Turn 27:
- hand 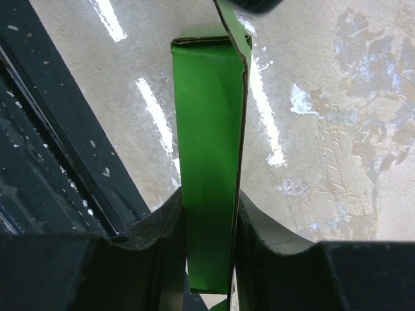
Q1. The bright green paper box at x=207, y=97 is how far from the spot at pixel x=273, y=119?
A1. 4.5 inches.

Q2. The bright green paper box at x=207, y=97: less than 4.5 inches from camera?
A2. Yes.

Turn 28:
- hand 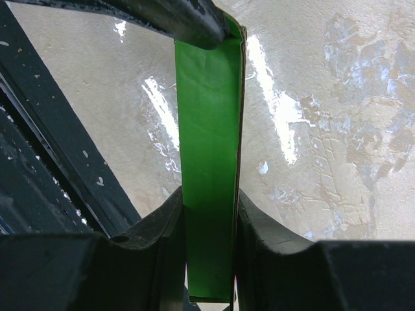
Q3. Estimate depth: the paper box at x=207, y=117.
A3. 3.7 inches.

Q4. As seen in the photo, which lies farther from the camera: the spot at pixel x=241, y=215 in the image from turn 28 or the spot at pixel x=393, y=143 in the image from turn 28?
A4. The spot at pixel x=393, y=143 in the image from turn 28.

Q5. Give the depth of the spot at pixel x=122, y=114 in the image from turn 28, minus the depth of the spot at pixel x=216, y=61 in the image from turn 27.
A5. 4.0 inches.

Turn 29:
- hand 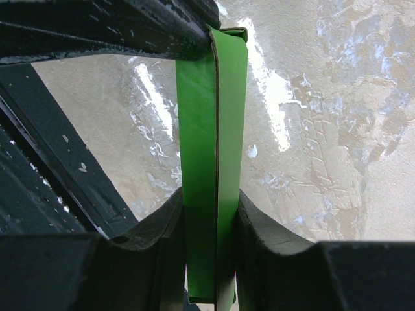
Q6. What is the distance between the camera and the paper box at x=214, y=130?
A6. 3.4 inches.

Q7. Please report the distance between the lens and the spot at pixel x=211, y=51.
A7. 3.0 inches.

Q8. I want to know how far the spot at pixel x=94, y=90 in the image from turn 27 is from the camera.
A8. 6.9 inches.

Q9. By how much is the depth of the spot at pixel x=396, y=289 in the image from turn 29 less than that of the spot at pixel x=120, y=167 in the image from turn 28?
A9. 6.5 inches.

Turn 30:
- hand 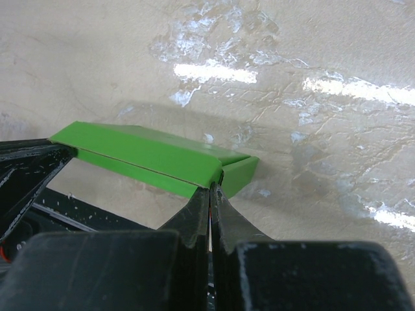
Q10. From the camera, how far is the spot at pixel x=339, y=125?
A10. 7.6 inches.

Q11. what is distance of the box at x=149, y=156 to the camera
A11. 6.1 inches.

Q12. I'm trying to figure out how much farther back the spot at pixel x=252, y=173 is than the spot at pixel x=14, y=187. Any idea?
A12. 1.8 inches.

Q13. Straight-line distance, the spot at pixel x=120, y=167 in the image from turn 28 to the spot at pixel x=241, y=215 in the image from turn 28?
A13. 5.0 inches.

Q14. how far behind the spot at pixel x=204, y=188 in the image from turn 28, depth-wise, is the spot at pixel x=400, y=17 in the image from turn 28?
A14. 2.1 inches.

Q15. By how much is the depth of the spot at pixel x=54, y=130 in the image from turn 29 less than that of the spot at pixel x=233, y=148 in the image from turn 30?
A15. 2.0 inches.

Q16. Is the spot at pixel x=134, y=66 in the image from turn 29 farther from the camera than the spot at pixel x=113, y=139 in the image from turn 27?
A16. No.

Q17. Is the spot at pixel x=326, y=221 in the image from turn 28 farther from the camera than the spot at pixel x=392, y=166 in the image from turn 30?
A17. Yes.

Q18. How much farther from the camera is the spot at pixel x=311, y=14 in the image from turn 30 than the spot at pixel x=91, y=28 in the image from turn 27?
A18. 1.2 inches.

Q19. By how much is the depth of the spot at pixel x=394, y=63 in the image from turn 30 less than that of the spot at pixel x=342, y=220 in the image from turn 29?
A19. 1.7 inches.

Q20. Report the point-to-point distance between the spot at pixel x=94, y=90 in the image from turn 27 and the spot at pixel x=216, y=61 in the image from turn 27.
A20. 5.0 inches.

